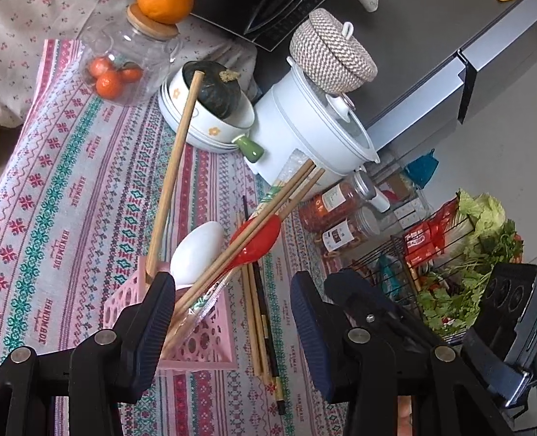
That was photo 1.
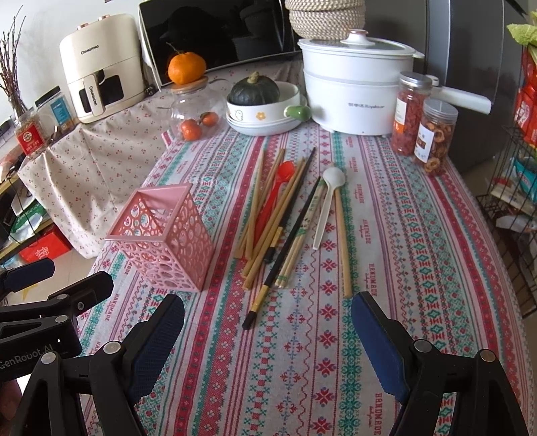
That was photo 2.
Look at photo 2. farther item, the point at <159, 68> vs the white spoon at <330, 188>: point at <159, 68>
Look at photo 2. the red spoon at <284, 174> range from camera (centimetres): 38.1
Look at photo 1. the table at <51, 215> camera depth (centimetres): 23.6
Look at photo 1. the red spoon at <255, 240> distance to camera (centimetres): 21.0
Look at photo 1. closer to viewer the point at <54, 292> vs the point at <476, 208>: point at <54, 292>
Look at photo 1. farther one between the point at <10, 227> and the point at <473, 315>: point at <473, 315>
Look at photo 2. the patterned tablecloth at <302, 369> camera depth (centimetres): 19.8
